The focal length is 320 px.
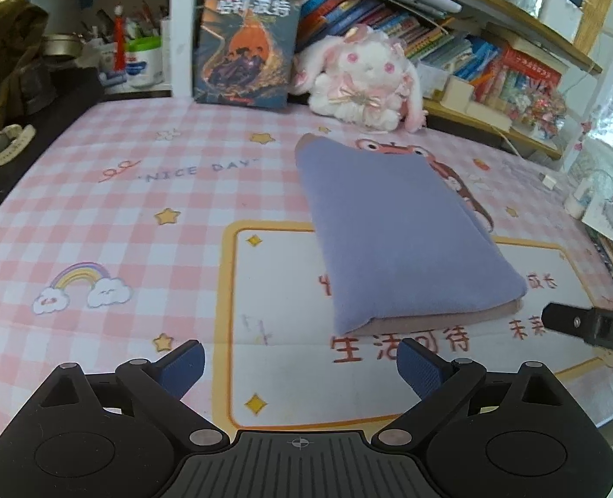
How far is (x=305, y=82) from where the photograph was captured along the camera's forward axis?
499 mm

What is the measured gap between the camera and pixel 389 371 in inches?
9.24

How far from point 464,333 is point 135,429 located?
28.6cm

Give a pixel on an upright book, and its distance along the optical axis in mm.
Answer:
(249,45), 450 mm

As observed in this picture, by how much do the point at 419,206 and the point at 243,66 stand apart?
1.251ft

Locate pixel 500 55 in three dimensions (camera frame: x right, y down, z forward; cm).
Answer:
(44.5, -45.1, 54.4)

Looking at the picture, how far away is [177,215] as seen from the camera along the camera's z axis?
31.5 centimetres

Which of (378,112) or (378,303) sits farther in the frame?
(378,112)

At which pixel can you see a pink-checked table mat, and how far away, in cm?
[128,209], 31.0 cm

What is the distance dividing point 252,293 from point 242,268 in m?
0.028

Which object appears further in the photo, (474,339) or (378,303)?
(474,339)

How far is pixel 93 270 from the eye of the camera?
25.1 cm

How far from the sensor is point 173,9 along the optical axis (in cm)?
40.1

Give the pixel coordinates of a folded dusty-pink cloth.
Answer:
[430, 315]

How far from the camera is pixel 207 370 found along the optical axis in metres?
0.213

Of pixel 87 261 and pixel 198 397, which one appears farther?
pixel 87 261

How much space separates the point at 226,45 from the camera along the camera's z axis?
45.3 cm

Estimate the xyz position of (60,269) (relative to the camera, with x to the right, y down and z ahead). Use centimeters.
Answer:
(-23.6, 1.6, 24.4)

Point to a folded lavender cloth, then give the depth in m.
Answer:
[392, 231], 0.269 m

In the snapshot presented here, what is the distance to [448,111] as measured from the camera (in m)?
0.602

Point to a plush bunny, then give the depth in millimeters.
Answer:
(366,80), 470 millimeters

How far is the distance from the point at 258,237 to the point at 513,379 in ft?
0.857
